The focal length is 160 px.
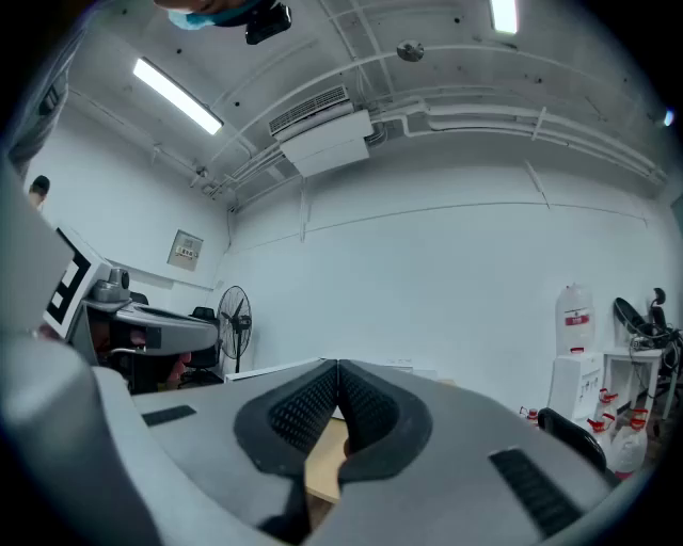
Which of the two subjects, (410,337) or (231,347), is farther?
(231,347)

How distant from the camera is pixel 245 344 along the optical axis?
136.4cm

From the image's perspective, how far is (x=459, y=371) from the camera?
0.854 meters

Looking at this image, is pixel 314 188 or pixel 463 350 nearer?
pixel 463 350

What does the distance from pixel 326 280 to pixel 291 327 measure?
1.837 feet

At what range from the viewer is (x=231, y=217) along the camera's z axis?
2.415 m

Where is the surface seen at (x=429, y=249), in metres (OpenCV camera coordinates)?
(0.685, -0.210, 1.162)

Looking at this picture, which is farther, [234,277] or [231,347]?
[234,277]

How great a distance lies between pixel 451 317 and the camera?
3.205 ft

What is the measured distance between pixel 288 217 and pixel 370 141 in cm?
127.8

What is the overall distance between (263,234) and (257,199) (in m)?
0.821

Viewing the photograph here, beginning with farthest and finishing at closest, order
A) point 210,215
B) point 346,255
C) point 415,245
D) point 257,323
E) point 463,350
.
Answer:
point 210,215
point 257,323
point 346,255
point 415,245
point 463,350

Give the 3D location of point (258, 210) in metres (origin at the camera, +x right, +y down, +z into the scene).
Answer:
(-1.304, -1.028, 2.273)

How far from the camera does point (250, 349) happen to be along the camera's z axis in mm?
1612

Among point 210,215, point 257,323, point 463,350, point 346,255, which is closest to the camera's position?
point 463,350

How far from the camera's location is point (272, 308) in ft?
5.308

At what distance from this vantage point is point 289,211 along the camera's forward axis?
1943 mm

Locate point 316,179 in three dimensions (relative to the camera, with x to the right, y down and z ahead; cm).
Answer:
(-33.6, -127.4, 193.5)

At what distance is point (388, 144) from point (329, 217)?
4.074ft

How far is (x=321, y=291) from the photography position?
4.715ft

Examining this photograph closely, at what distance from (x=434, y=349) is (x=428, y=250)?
2.413 feet

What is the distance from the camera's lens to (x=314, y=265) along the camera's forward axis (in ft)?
5.088

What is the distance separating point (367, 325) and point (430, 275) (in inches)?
23.94
